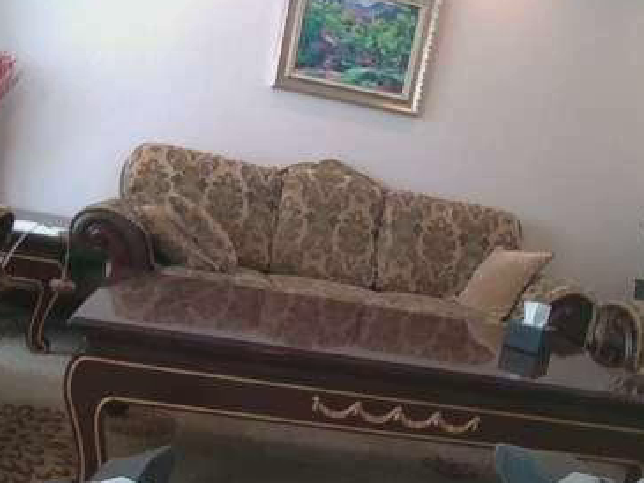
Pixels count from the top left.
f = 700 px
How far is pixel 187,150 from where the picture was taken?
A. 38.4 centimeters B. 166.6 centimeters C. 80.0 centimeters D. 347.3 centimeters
D
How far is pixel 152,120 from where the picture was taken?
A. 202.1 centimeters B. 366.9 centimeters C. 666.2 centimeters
B
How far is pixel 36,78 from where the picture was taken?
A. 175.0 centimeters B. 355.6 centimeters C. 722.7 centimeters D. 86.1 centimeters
B
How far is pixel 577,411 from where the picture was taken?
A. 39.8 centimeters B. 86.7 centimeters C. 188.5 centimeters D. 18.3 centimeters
C
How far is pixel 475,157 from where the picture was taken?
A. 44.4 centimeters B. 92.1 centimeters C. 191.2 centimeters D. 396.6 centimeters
D
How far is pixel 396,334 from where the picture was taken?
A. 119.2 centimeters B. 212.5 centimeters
B
